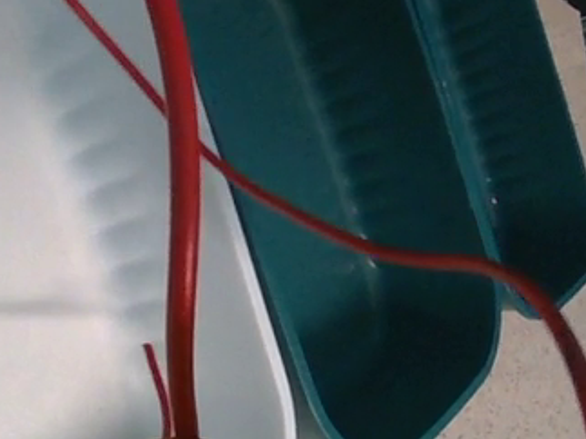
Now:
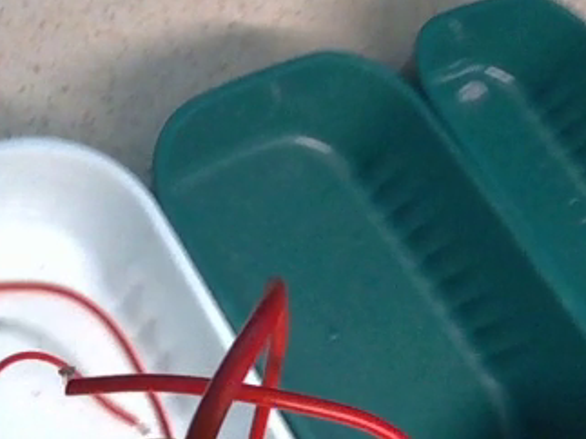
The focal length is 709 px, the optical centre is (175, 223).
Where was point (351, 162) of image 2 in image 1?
[294, 10]
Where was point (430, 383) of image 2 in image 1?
[321, 251]
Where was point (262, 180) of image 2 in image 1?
out of view
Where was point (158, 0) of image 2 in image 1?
out of view
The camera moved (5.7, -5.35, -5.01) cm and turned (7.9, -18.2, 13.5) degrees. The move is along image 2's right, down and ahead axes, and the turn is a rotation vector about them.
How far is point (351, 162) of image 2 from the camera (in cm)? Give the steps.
Same point in image 1: (294, 10)
Lens distortion: small
Without the rotation = (294, 10) rotated by (-7.9, 18.2, -13.5) degrees = (489, 47)
Shift in x = 489 - 351 = 138 px
Pixels from centre = 489 - 175 = 314 px
Depth = (focal length * move right - pixels from centre * move ahead) / shift = (709 * 5.7 - 314 * (-5.01)) / 138 = (4041.3 - (-1573.14)) / 138 = 5614.44 / 138 = 40.7 cm
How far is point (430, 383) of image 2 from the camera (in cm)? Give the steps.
Same point in image 1: (321, 251)
Lens distortion: small
Without the rotation = (321, 251) rotated by (-7.9, 18.2, -13.5) degrees = (599, 291)
Shift in x = 599 - 430 = 169 px
Pixels from centre = 599 - 175 = 424 px
Depth = (focal length * move right - pixels from centre * move ahead) / shift = (709 * 5.7 - 424 * (-5.01)) / 169 = (4041.3 - (-2124.24)) / 169 = 6165.54 / 169 = 36.5 cm
